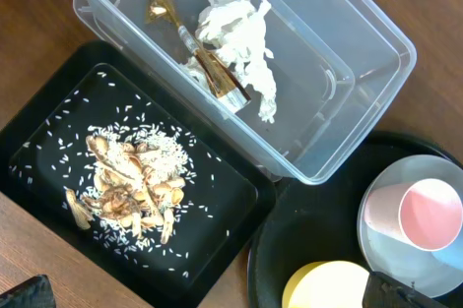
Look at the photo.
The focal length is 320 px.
Find the left/right offset of the shallow black tray at pixel (14, 157) relative to the tips of the gripper. (in centimeters) Roughly is fine.

left 22 cm

Is the separation between the gold-brown wrapper at pixel (213, 72) and the tool tip below 60 cm? Yes or no?

yes

Quick check: fingertips to the shallow black tray at pixel (14, 157), along the approach axis, how far, in centimeters? Roughly is fine.

roughly 25 cm

